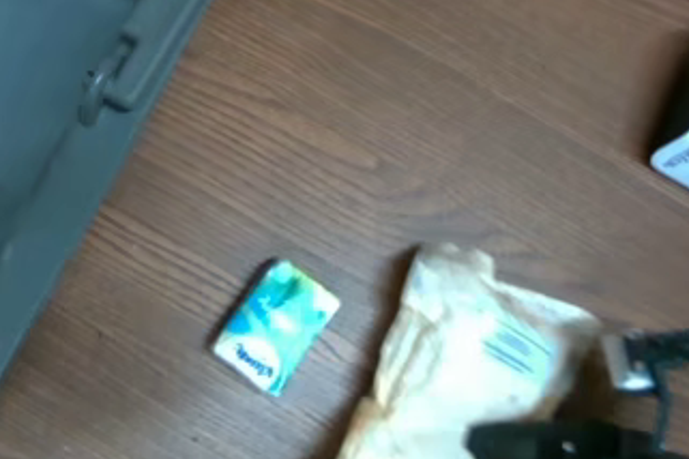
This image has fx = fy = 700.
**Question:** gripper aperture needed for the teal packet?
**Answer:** Approx. 4.9 centimeters

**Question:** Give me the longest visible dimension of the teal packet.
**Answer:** Approx. 7.2 centimeters

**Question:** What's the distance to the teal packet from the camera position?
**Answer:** Approx. 43.7 centimeters

